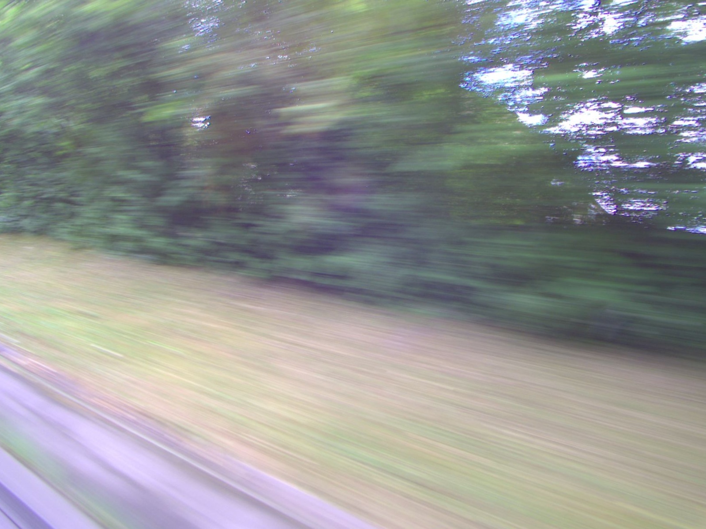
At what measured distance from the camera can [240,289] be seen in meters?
6.27

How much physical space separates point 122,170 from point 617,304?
25.5 ft

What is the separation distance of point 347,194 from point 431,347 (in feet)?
9.37

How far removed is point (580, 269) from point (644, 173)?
0.92 m

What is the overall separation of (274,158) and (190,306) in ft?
7.30

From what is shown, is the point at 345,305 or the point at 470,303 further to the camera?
the point at 345,305

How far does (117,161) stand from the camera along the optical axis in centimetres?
756

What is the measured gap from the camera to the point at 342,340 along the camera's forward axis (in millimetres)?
4576

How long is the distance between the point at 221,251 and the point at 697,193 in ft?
21.1

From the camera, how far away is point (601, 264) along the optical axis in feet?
12.8

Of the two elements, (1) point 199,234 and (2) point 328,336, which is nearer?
(2) point 328,336

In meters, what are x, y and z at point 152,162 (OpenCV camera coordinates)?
(-3.46, -1.68, 7.58)

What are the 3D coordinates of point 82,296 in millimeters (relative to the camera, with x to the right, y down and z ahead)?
(-4247, 479, 6855)

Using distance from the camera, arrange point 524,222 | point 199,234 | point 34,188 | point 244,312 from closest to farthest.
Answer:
point 524,222 < point 244,312 < point 199,234 < point 34,188

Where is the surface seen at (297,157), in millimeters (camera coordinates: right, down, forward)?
(-744, -1384, 5898)

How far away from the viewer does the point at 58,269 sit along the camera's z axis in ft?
28.6

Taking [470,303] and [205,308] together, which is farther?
[205,308]

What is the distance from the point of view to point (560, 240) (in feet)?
13.4

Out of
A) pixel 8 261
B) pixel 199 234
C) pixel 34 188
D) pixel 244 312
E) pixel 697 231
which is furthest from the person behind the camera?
pixel 34 188

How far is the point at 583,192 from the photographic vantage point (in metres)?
3.64

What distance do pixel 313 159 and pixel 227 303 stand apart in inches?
87.8

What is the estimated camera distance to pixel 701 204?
3164mm

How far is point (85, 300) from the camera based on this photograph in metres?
6.64
